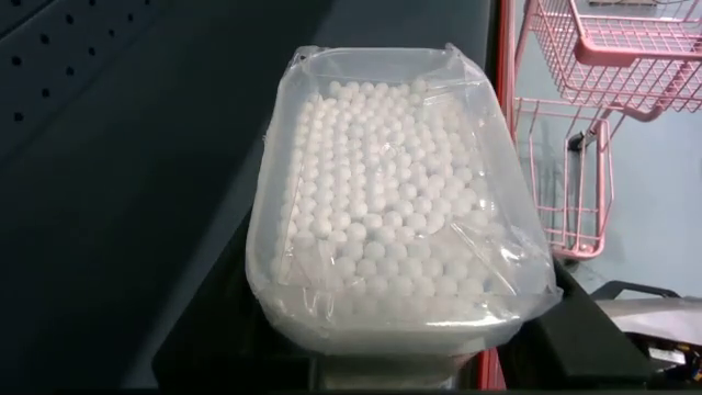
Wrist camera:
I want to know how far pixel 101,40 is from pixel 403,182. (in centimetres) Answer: 30.8 centimetres.
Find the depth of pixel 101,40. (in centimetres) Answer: 28.4 centimetres.
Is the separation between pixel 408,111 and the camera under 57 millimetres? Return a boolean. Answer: False
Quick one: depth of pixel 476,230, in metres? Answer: 0.090 metres.
